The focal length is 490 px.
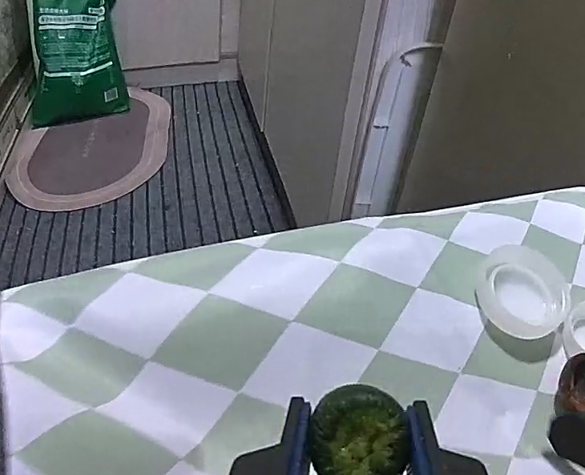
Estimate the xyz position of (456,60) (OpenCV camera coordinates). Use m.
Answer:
(0.152, -0.174, 0.433)

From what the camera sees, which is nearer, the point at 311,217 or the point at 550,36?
the point at 550,36

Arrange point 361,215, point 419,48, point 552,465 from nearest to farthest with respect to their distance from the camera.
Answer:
point 552,465, point 419,48, point 361,215

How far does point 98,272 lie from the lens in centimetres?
17.2

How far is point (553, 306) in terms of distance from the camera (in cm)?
18.2

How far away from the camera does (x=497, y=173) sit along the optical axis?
392 mm

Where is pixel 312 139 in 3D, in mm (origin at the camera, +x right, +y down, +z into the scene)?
(27, -139, 692)

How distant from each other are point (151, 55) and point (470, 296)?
4.311 feet

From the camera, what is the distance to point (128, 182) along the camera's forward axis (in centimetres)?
99.5

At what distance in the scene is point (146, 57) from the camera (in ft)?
4.211

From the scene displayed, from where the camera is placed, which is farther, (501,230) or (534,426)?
(501,230)

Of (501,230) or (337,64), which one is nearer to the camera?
(501,230)

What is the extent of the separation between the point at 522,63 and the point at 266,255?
283 mm

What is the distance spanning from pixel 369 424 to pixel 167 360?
76 mm

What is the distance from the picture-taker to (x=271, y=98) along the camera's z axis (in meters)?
0.941

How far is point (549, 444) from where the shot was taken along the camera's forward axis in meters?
0.137

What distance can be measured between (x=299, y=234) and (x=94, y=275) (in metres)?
0.082

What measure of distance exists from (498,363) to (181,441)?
0.113 m

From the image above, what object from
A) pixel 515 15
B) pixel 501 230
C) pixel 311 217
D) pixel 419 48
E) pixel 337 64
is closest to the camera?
pixel 501 230

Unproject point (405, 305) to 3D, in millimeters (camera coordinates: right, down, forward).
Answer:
(42, 25, 177)

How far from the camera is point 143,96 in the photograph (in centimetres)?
129.8

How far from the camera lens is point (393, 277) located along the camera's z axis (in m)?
0.184

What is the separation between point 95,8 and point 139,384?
1218mm
